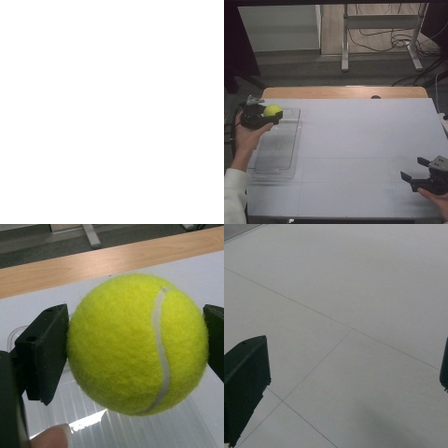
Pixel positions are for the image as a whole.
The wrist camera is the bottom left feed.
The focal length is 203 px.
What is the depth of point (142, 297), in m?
0.086
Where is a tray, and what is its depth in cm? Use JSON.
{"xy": [144, 430], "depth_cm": 20.0}
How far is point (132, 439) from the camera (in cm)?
19.5
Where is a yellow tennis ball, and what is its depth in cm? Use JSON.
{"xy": [137, 344], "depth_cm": 8.1}
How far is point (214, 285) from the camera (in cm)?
32.1
